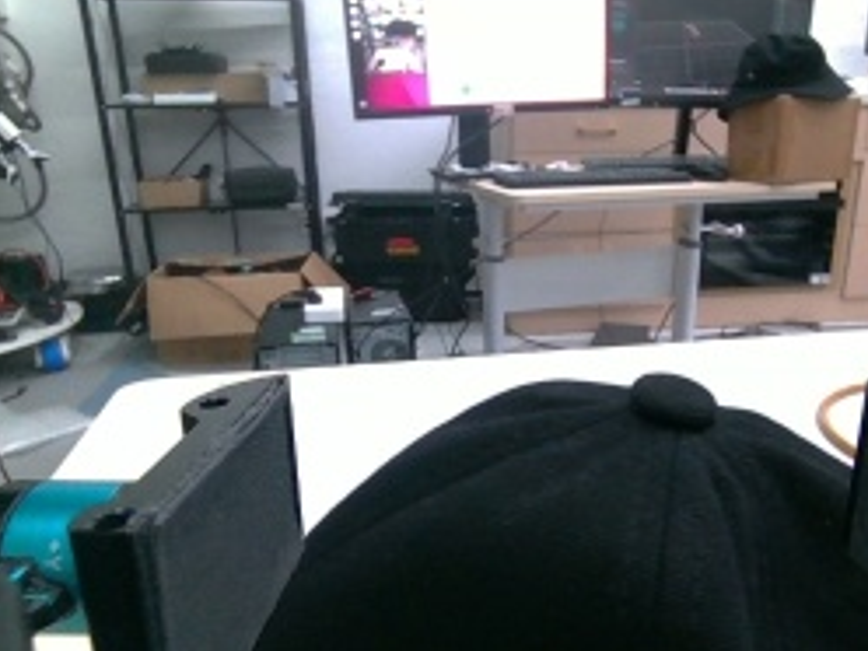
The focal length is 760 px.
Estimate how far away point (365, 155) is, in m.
3.045
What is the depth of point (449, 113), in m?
1.739
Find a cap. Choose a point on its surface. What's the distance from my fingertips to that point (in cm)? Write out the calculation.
Where the fingertips would meet: pixel (565, 434), depth ≈ 11.4 cm
Cap: pixel (782, 64), depth ≈ 161.5 cm
Ahead = object depth − fingertip depth = 161.5 − 11.4 = 150.1 cm
Right of the fingertips ≈ 59.0 cm
Down from the fingertips ≈ -69.1 cm
Total distance = √(ahead² + right² + down²) = √(150.1² + 59.0² + (-69.1)²) = 175.5 cm
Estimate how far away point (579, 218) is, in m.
2.673
